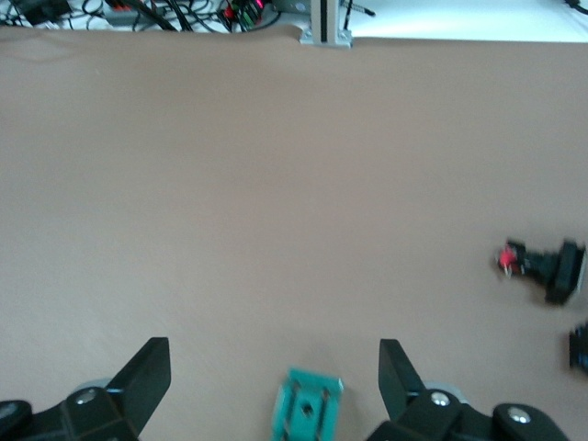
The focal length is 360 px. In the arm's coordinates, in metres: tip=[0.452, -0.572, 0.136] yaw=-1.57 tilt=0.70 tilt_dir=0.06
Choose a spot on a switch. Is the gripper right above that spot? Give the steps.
Switch: pixel (307, 412)
Spot straight below the gripper: (291, 396)
Gap right in the image ≈ 0.010 m
Gap up in the image ≈ -0.011 m
Image right, in the arm's axes = (cos(yaw), sin(yaw)) = (cos(-1.57), sin(-1.57)) = (0.001, -1.000)
Image up, in the arm's axes = (-sin(yaw), cos(yaw)) = (1.000, 0.001)
Move = gap right · image right + gap up · image up = 0.010 · (0.001, -1.000) + (-0.011) · (1.000, 0.001) = (-0.011, -0.010) m
New position = tip + move = (0.452, -0.572) + (-0.011, -0.010) = (0.441, -0.582) m
Length of the move = √((-0.011)² + (-0.010)²) = 0.015 m
Lined up (within 0.02 m)? 0.015 < 0.02, so yes
